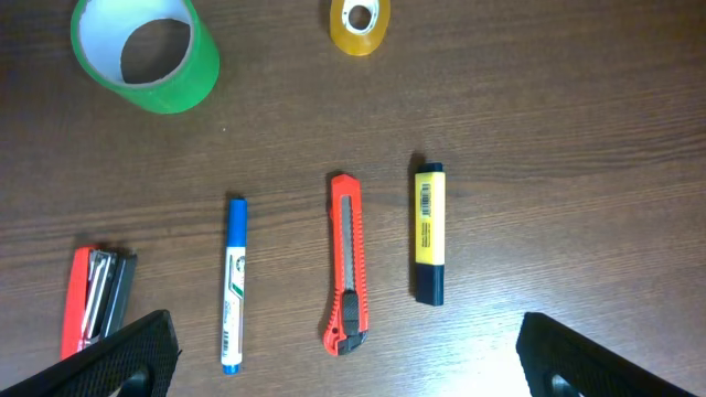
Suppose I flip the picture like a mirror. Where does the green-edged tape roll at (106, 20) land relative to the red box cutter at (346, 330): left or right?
right
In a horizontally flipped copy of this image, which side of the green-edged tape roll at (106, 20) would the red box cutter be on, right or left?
left
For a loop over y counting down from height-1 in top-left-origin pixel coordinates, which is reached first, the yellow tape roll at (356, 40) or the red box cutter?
the red box cutter
